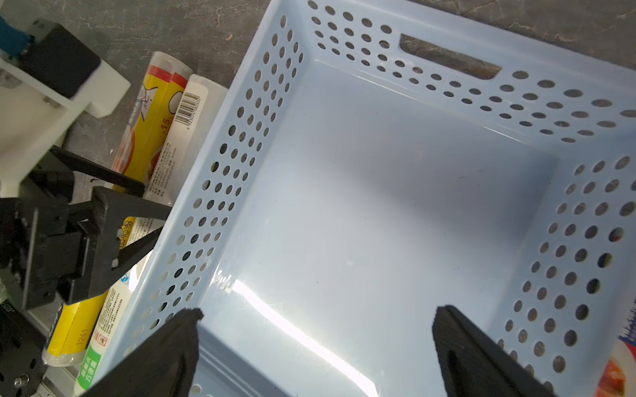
Tell me how far it is between the spot at pixel (70,88) and the spot at pixel (614,10). (Unit: cm) A rough figure will do.
42
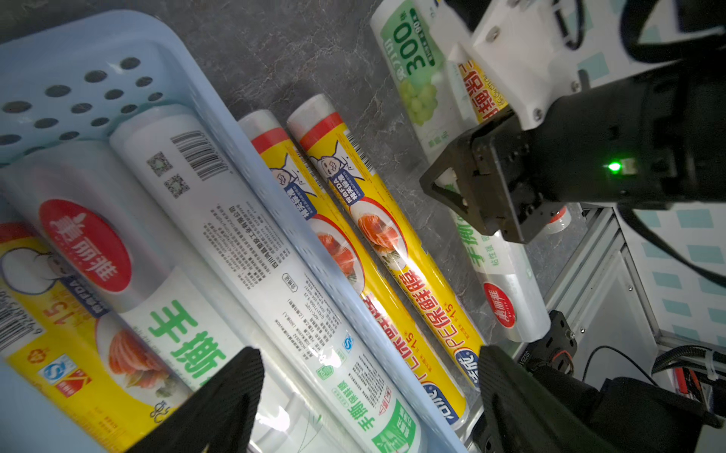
Tell me how far it is between the spot at pixel (612,85) and the spot at pixel (335,134). (Unit: cm) A rough figure will do.
16
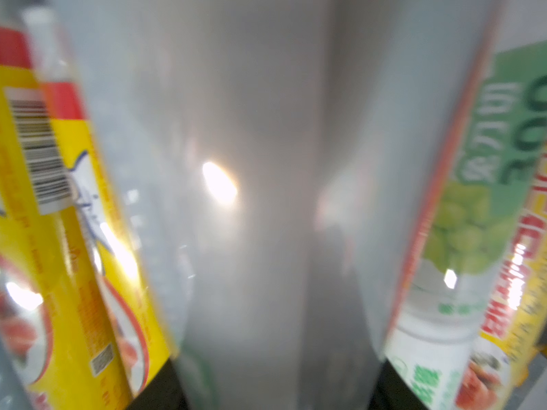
Tell me how far it is between the spot at pixel (10,109) and the spot at pixel (221,324). (Unit: cm) A rough figure will do.
10
